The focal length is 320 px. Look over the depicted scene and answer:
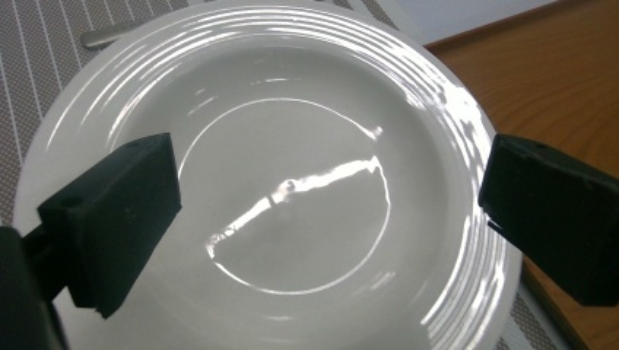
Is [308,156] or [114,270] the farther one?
[308,156]

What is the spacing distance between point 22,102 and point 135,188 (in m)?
0.162

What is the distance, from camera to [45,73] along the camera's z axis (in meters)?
0.181

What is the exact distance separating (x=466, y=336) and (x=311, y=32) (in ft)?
0.546

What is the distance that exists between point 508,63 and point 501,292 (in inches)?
7.02

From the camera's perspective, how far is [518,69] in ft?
0.755

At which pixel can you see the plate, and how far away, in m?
[292,181], 0.166 m

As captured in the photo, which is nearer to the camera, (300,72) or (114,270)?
(114,270)

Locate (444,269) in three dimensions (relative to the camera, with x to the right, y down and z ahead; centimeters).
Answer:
(5.9, 4.1, 13.8)

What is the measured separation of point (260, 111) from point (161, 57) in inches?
2.21

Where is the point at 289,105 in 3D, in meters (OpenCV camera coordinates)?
(-0.011, -0.040, 0.183)

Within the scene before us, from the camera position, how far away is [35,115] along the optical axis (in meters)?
0.170

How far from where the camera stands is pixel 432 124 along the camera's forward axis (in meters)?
0.168

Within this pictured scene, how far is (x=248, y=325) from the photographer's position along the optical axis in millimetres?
133

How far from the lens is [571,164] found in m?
0.070

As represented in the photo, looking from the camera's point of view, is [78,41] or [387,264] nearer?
[387,264]

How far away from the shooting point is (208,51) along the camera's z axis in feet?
0.544

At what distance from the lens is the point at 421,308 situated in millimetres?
130
